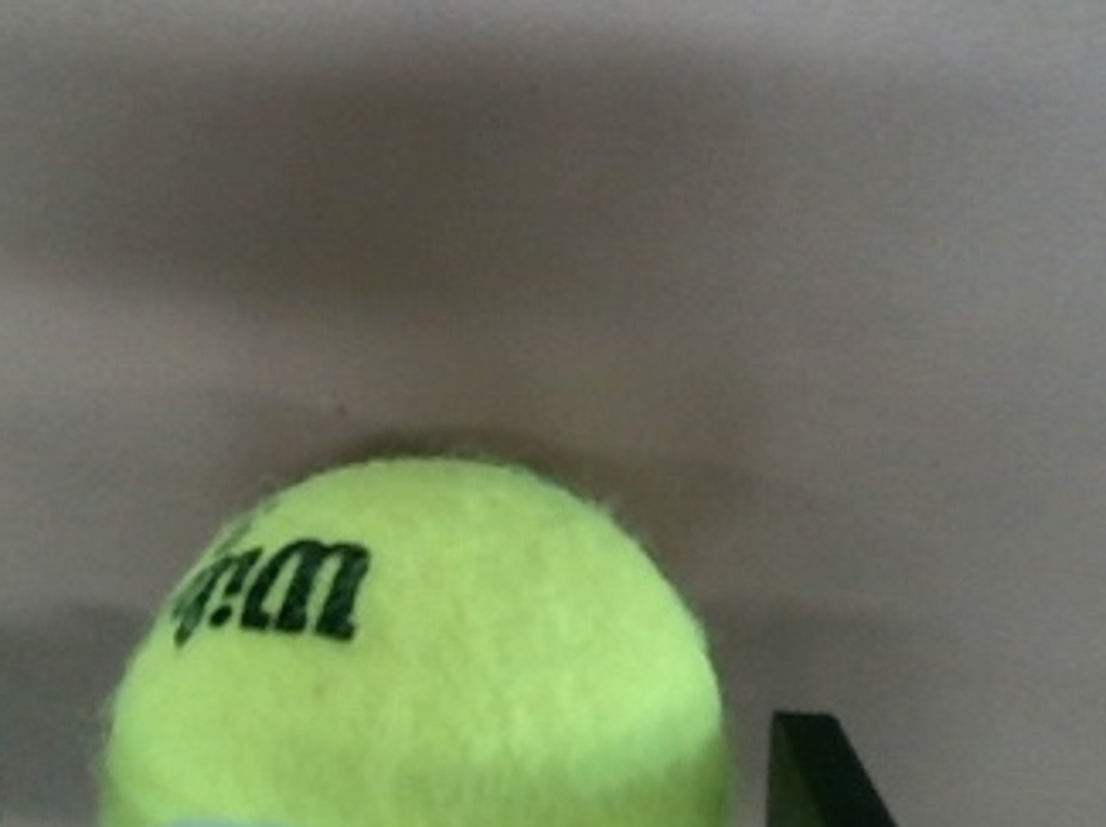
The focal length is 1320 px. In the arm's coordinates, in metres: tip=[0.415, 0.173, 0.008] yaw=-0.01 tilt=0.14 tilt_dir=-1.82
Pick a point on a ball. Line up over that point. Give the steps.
Ball: at (413, 753)
Going straight down, the gripper lands at: (395, 743)
Offset right in the image ≈ 0.006 m
Offset up in the image ≈ 0.028 m
Image right, in the arm's axes = (cos(yaw), sin(yaw)) = (cos(-0.01), sin(-0.01)) = (1.000, -0.010)
Image up, in the arm's axes = (-sin(yaw), cos(yaw)) = (0.010, 1.000)
Move = offset right × image right + offset up × image up = 0.006 × (1.000, -0.010) + 0.028 × (0.010, 1.000) = (0.006, 0.028) m
Target = tip + move = (0.415, 0.173) + (0.006, 0.028) = (0.421, 0.201) m
Length of the move = √(0.006² + 0.028²) = 0.029 m
Lined up before moving (within 0.02 m)? 0.029 ≥ 0.02, so no
